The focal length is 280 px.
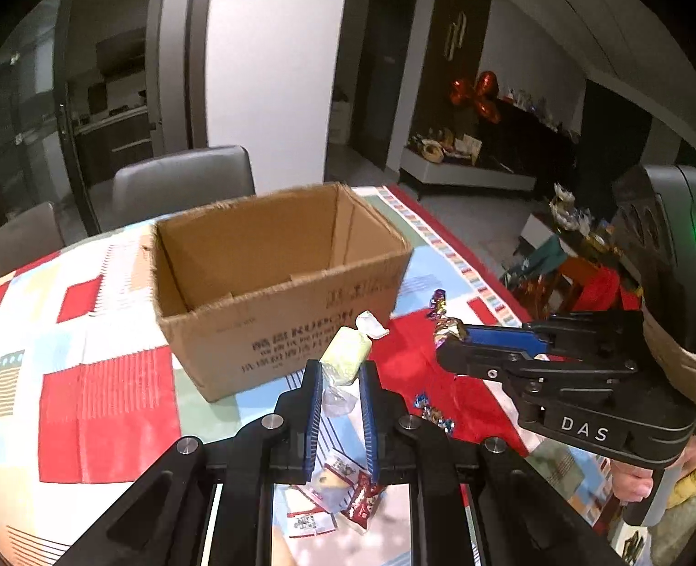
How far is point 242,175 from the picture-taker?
605 millimetres

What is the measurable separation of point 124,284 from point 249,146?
41.27 inches

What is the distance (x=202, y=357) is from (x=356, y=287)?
0.482 feet

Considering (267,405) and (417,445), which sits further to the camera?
(267,405)

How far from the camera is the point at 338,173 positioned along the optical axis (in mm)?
2611

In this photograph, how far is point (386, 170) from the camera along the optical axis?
278.3cm

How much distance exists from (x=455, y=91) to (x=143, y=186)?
8.416ft

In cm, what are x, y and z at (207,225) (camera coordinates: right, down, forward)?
(-15.5, -6.5, 28.0)

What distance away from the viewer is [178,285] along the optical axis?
0.999ft

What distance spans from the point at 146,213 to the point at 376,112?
112.47 inches

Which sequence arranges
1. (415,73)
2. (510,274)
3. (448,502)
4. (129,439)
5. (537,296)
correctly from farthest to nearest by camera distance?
(415,73)
(510,274)
(537,296)
(129,439)
(448,502)

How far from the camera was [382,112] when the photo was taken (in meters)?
2.593

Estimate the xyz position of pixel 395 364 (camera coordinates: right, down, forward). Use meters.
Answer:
(0.060, 0.101, 0.339)

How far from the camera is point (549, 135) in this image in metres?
2.541

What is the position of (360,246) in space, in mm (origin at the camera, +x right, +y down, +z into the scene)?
(15, -45, 347)

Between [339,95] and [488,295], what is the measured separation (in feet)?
11.184

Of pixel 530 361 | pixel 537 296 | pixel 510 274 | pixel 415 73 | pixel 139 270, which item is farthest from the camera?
pixel 415 73

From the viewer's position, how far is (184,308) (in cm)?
31.4

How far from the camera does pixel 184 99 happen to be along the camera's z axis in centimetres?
92.9

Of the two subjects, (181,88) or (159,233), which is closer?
(159,233)

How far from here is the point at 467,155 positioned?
227.9cm

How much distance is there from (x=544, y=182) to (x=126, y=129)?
17.216 ft

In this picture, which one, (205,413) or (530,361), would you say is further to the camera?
(205,413)
